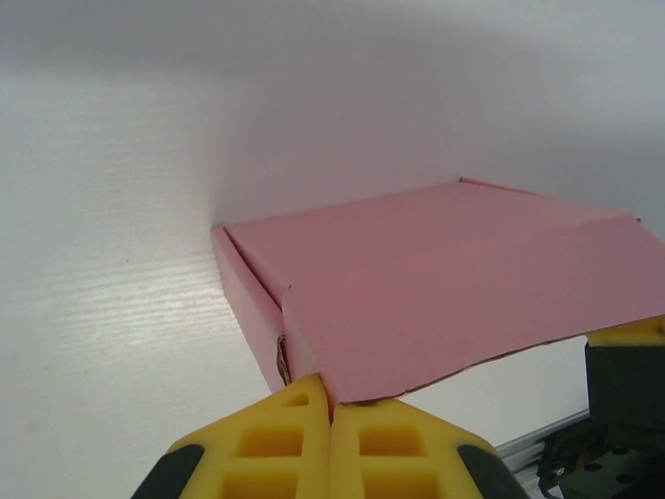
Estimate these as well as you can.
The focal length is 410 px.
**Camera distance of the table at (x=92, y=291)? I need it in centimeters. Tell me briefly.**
About 17.8 centimetres.

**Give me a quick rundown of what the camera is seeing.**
A pink cardboard box with a flap-style lid sits on a pale surface. Yellow gripper fingers with black parts come in from the bottom edge, right up against the lid's front edge. Another yellow and black piece of hardware and a metal rail show at the lower right.

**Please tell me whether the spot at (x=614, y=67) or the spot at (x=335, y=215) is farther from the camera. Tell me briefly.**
It's the spot at (x=614, y=67).

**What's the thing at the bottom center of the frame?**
It's a pair of yellow gripper fingers with cutouts, pressed together.

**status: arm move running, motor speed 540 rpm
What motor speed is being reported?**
540 rpm

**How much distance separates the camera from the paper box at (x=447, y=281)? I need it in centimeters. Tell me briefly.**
It's roughly 11.1 centimetres from the lens.

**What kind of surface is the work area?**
It's a smooth, whitish tabletop with light glare on the left.

